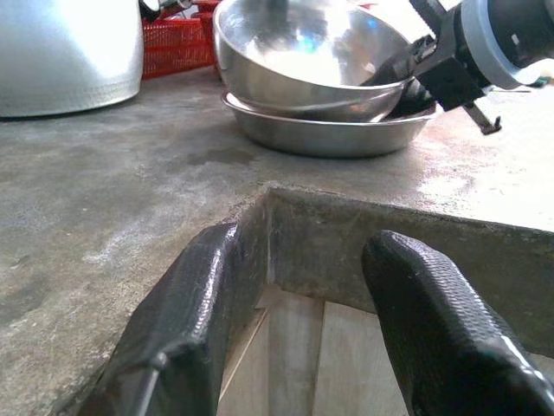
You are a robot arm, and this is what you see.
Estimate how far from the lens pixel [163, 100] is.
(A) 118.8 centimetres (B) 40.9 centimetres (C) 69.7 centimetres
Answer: B
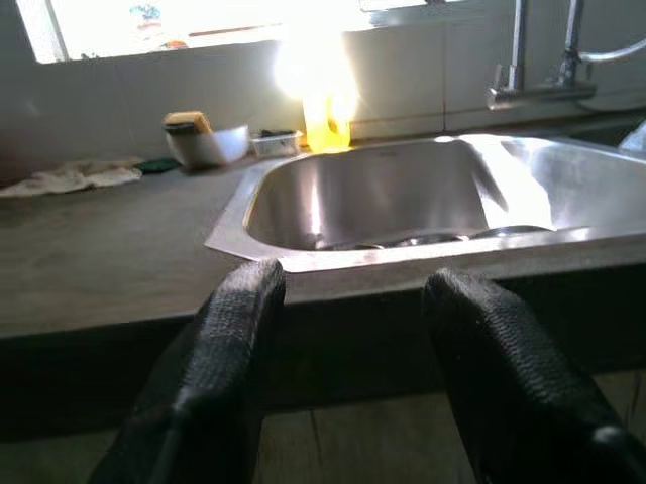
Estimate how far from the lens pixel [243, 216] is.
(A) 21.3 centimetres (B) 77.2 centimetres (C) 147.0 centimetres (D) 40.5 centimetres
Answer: D
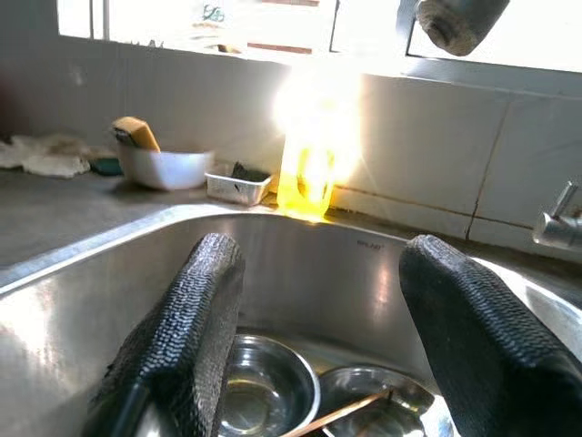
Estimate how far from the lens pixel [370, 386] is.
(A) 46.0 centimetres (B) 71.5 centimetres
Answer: A
